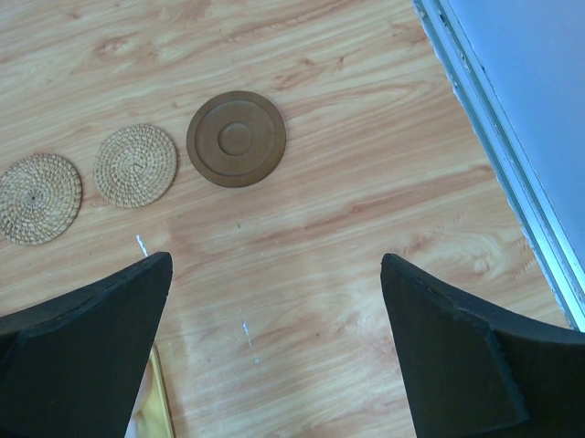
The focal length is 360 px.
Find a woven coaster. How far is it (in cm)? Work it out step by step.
Pixel: (41, 184)
Opposite edges: (40, 154), (40, 243)
Apparent span = 243 - 154 = 89 px
Real span ≈ 10.4 cm
Depth = focal length · real span / apparent span = 360 · 10.4 / 89 = 42.1 cm
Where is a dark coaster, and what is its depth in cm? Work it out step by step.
Pixel: (236, 134)
Opposite edges: (186, 139), (285, 139)
Apparent span = 285 - 186 = 99 px
Real span ≈ 10.9 cm
Depth = focal length · real span / apparent span = 360 · 10.9 / 99 = 39.6 cm
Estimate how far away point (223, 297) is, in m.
0.360
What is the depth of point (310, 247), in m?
0.363
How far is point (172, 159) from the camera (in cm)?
39.2
